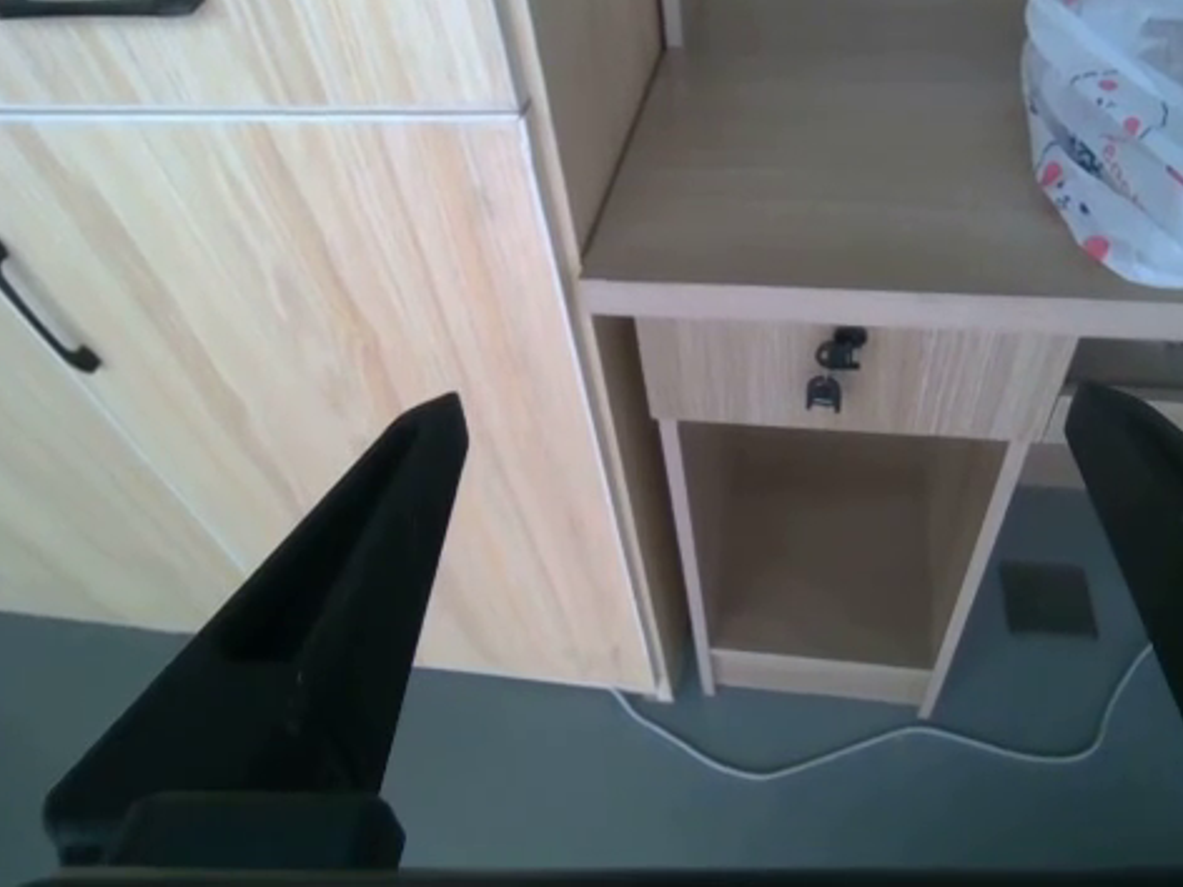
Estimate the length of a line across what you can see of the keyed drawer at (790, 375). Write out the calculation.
Physical span ≈ 27.9 cm
Endpoints: (645, 368), (1058, 388)
Span in the image = √((1058 - 645)² + (388 - 368)²) = 413 px
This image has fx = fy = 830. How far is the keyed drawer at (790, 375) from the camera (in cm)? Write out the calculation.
Distance from the camera = focal length · physical span / span in the image = 830 · 27.9 / 413 = 56.1 cm
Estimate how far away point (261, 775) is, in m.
0.076
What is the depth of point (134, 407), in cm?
68.2
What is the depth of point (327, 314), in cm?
57.0
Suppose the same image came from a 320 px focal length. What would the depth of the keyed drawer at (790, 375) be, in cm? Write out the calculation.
Distance from the camera = focal length · physical span / span in the image = 320 · 27.9 / 413 = 21.6 cm
